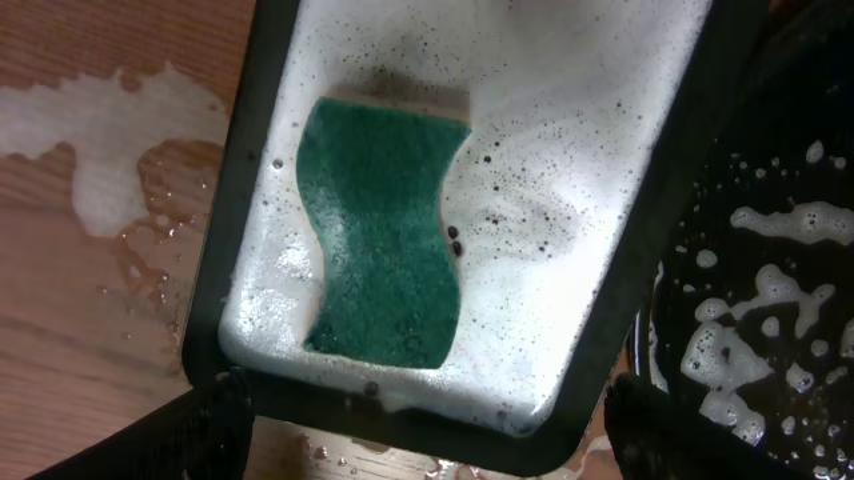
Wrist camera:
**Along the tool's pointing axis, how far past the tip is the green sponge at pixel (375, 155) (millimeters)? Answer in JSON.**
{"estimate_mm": 108}

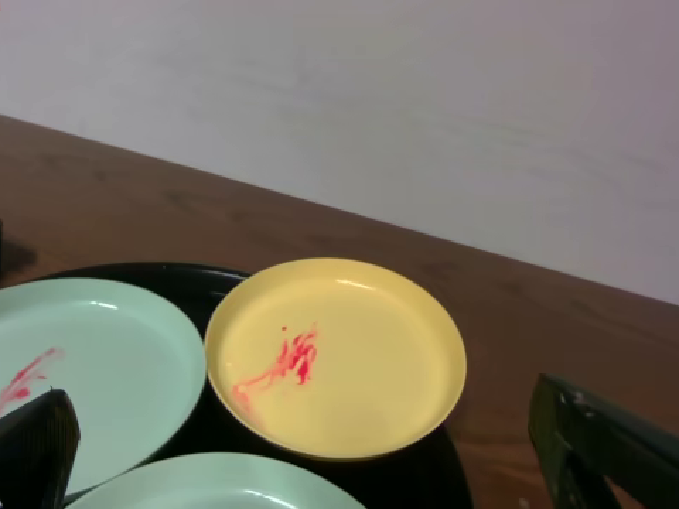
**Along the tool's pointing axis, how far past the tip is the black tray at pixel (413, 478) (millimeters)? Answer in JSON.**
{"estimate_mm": 125}

